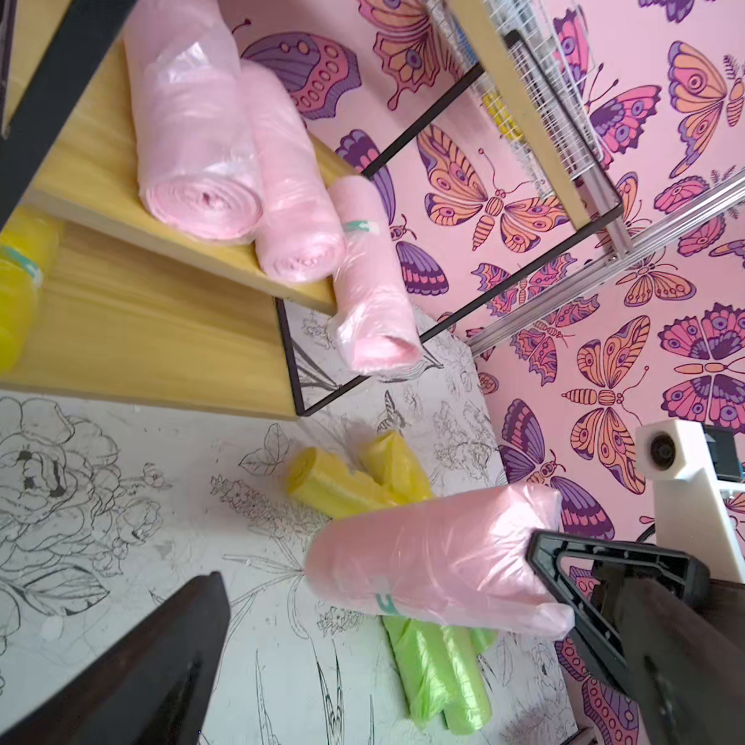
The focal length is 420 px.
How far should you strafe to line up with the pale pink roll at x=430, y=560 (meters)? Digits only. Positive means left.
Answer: -0.002
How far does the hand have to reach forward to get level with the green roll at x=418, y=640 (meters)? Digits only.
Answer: 0.192
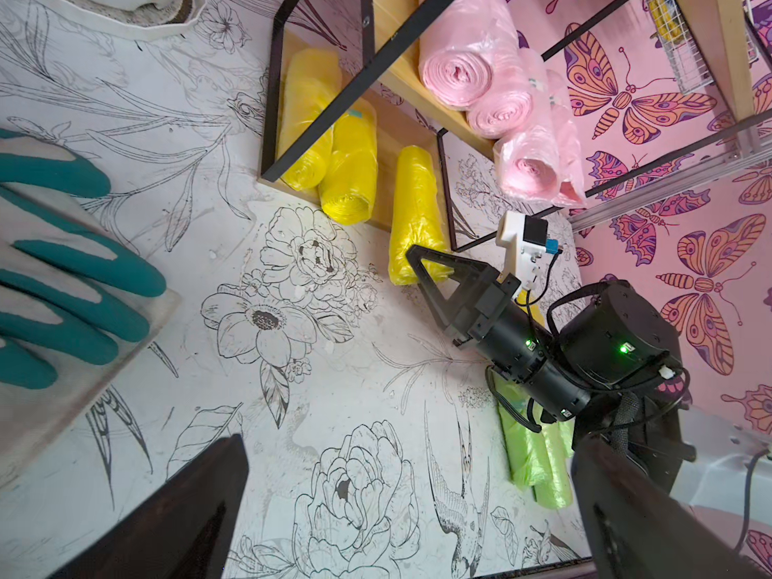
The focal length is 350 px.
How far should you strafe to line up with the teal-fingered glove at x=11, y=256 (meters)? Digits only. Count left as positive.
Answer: 0.210
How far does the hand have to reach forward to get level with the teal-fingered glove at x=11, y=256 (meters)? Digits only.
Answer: 0.102
